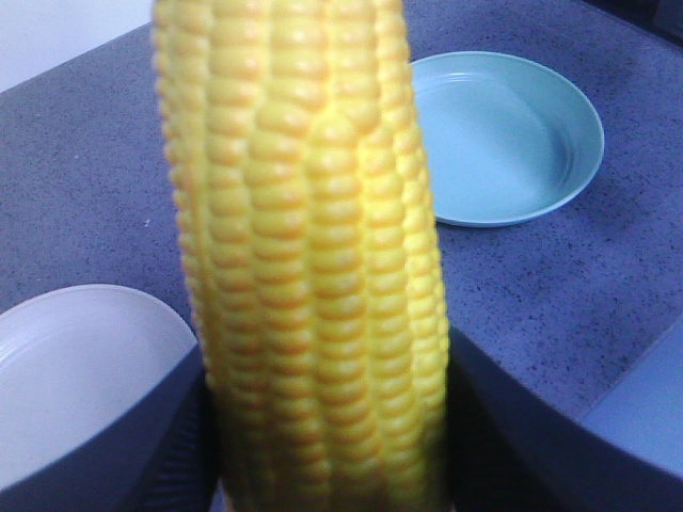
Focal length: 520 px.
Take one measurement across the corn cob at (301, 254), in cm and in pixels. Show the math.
Actual size ~ 4.4 cm
Opposite edges: (185, 270), (435, 236)
Apparent size = sqrt((435 - 185)**2 + (270 - 236)**2) = 252 px
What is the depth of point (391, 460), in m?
0.09
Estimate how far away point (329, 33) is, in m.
0.08
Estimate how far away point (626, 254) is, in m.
0.38
